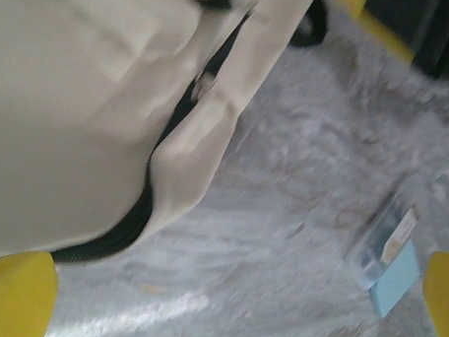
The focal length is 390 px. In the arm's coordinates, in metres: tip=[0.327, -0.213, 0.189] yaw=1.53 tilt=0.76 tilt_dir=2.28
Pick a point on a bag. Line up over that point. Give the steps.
Bag: pixel (101, 32)
Spot straight below the gripper: (90, 202)
Offset right in the image ≈ 0.002 m
Offset up in the image ≈ 0.091 m
Image right, in the arm's axes = (cos(yaw), sin(yaw)) = (cos(1.53), sin(1.53)) = (0.041, 0.999)
Image up, in the arm's axes = (-sin(yaw), cos(yaw)) = (-0.999, 0.041)
Move = offset right · image right + offset up · image up = 0.002 · (0.041, 0.999) + 0.091 · (-0.999, 0.041) = (-0.091, 0.006) m
Target = tip + move = (0.327, -0.213) + (-0.091, 0.006) = (0.236, -0.207) m
Distance to move = √((-0.091)² + 0.006²) = 0.091 m
Lined up before moving (within 0.02 m)? 0.091 ≥ 0.02, so no
